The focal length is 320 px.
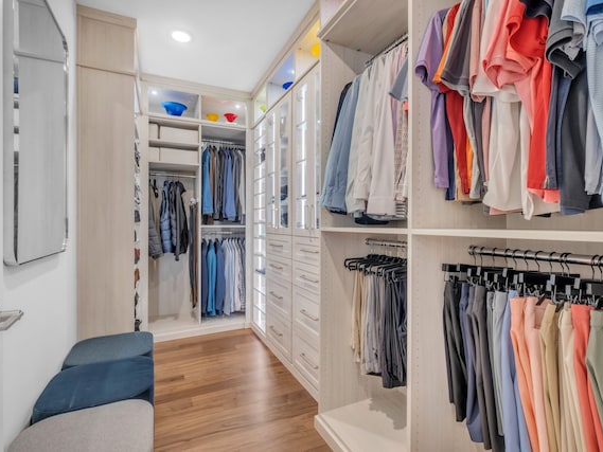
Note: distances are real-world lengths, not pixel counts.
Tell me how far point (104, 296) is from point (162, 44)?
1933 millimetres

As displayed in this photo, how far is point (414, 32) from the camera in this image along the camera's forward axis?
1086 millimetres

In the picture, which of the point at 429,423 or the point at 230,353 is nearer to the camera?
the point at 429,423

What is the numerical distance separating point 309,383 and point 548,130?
1928mm

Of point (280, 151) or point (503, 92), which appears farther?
point (280, 151)

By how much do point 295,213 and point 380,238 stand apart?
77 cm

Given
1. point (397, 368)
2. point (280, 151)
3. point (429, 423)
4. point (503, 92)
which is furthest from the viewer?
point (280, 151)

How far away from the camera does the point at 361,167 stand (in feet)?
4.46

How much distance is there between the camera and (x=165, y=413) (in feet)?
6.05

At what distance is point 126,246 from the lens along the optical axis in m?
2.19

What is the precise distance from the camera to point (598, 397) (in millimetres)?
678

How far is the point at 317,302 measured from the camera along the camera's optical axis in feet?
6.61

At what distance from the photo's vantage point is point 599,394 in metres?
0.68

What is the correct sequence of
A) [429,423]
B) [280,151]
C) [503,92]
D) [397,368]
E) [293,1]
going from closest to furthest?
[503,92] → [429,423] → [397,368] → [293,1] → [280,151]

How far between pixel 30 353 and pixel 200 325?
1996mm

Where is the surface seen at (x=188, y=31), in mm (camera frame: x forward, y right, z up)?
(2287, -823, 1416)

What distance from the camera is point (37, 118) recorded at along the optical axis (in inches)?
50.1

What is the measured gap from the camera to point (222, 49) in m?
2.51

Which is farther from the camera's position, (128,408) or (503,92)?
(128,408)

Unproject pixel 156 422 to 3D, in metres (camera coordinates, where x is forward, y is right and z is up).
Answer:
(1.76, -0.81, -1.11)

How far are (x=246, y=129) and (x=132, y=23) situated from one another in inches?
52.1

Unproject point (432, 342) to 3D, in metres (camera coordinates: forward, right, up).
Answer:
(1.12, 0.47, -0.41)

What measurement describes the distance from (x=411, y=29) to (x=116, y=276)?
2218 millimetres
